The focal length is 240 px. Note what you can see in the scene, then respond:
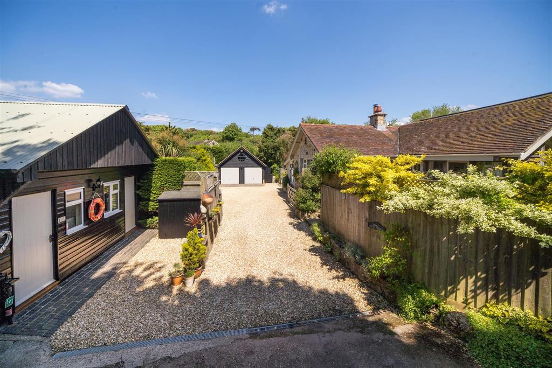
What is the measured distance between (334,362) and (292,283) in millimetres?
2657

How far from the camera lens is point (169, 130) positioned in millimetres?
26281

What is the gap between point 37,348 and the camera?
400 centimetres

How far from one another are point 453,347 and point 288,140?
103 feet

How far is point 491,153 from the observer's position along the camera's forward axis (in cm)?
960

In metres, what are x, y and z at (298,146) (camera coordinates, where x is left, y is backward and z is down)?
(-1.91, -19.84, -3.10)

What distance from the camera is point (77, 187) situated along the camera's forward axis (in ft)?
23.2

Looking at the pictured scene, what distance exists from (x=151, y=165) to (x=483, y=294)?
12119 mm

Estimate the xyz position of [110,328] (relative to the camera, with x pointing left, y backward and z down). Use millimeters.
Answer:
(3154, -4551, 2758)

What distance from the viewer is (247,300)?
5.55 m

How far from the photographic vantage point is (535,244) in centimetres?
379

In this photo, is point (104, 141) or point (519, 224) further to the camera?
point (104, 141)

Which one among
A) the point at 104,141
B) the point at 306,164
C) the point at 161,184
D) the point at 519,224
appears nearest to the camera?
the point at 519,224

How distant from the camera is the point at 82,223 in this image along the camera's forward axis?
727 centimetres

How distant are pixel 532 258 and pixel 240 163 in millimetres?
27470

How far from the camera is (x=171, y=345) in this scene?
4148 millimetres

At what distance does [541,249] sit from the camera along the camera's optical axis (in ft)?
12.3

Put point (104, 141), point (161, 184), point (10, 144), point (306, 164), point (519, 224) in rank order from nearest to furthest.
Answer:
1. point (519, 224)
2. point (10, 144)
3. point (104, 141)
4. point (161, 184)
5. point (306, 164)

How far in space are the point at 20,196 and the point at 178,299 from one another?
159 inches

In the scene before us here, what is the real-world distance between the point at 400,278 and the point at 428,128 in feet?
44.0

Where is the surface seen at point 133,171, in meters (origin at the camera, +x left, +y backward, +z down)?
(6.39, -10.69, -0.56)

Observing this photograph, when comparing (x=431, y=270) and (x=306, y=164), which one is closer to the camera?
(x=431, y=270)

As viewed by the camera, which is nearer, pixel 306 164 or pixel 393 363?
pixel 393 363
